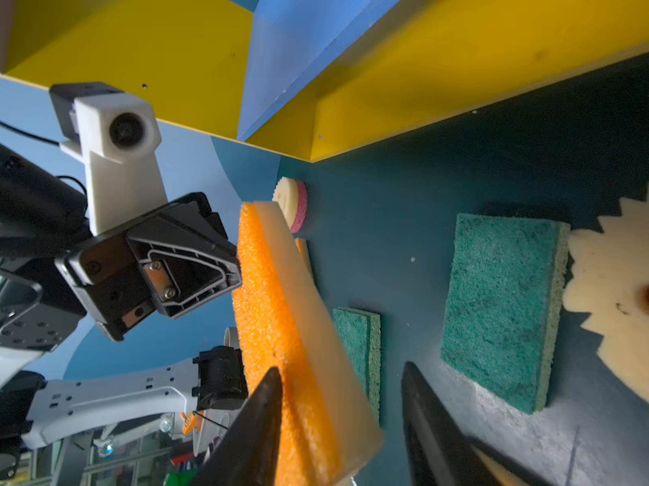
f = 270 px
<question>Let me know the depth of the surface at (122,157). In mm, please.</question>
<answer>It's about 156mm away.</answer>
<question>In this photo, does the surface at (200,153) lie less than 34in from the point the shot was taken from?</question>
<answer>Yes.</answer>
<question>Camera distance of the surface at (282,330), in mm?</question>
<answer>Maybe 105mm.</answer>
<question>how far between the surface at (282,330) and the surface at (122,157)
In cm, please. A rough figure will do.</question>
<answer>13cm</answer>
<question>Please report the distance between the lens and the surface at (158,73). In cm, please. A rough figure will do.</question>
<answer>Estimated at 38cm.</answer>
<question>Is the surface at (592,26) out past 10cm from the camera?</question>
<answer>Yes.</answer>
